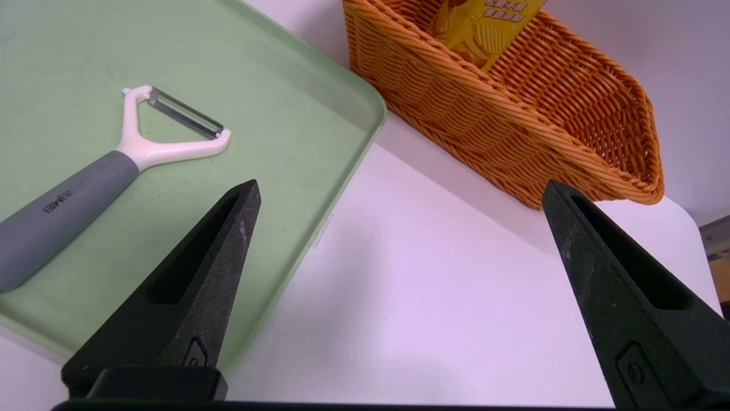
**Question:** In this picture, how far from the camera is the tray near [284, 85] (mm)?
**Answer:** Around 292 millimetres

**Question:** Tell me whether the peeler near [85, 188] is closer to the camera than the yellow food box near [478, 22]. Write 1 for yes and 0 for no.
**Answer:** 1

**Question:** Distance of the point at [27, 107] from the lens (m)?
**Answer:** Around 0.20 metres

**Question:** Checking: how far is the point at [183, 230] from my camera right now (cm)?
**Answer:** Around 20 centimetres

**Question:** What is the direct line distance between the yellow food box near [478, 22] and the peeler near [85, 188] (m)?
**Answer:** Around 0.28 metres

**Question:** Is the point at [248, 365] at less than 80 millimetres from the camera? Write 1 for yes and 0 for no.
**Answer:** 0

